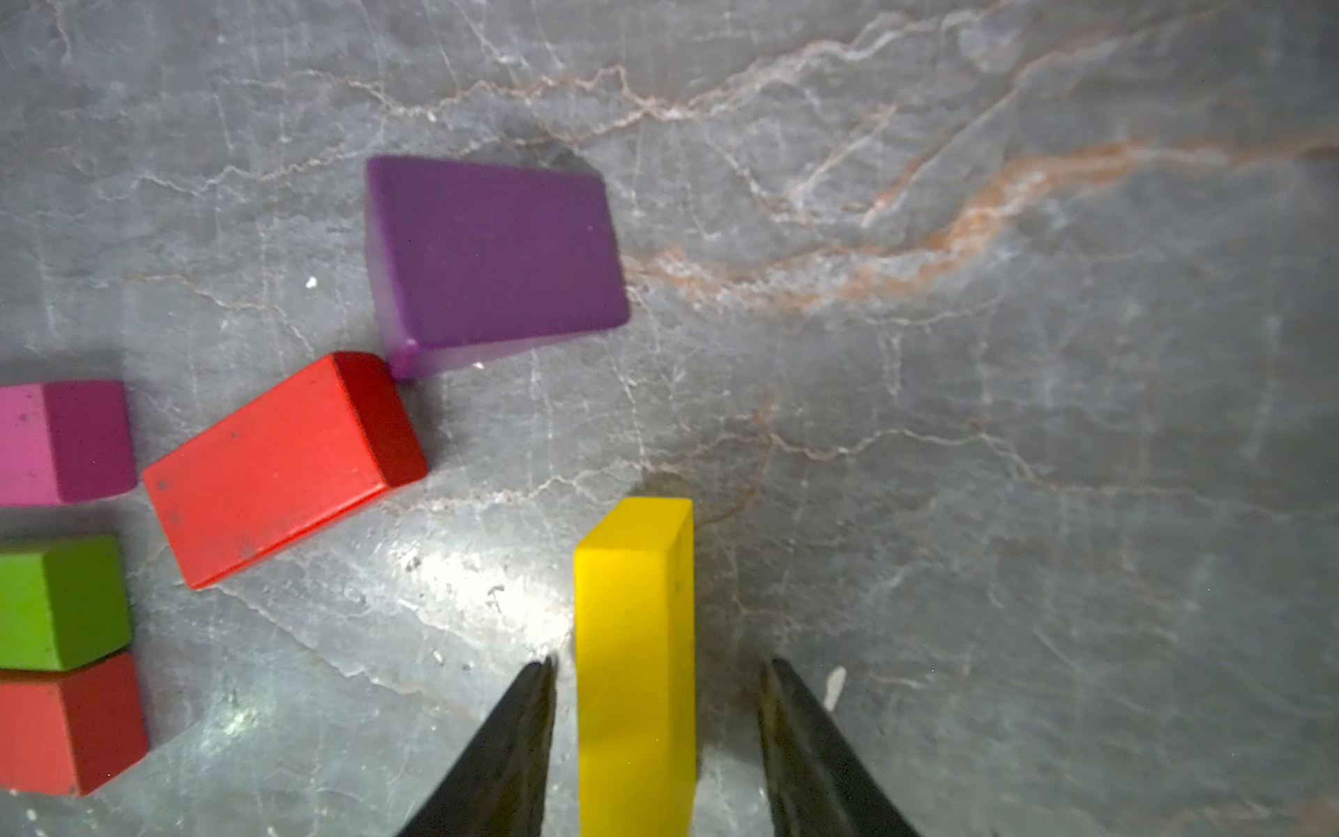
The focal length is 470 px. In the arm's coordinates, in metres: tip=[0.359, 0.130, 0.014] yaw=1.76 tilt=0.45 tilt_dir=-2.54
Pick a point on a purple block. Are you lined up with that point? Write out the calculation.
Purple block: at (495, 271)
Where the gripper would land: (663, 666)
Offset right in the picture ≈ -0.027 m
Offset up in the picture ≈ 0.074 m
Picture right, in the arm's axes = (cos(yaw), sin(yaw)) = (cos(1.76), sin(1.76)) = (-0.188, 0.982)
Picture up, in the arm's axes = (-sin(yaw), cos(yaw)) = (-0.982, -0.188)
Move = offset right × picture right + offset up × picture up = -0.027 × (-0.188, 0.982) + 0.074 × (-0.982, -0.188) = (-0.068, -0.040) m
Goal = tip + move = (0.359, 0.130) + (-0.068, -0.040) = (0.291, 0.090) m
Distance to move = √((-0.068)² + (-0.040)²) = 0.079 m
Lined up (within 0.02 m)? 0.079 ≥ 0.02, so no
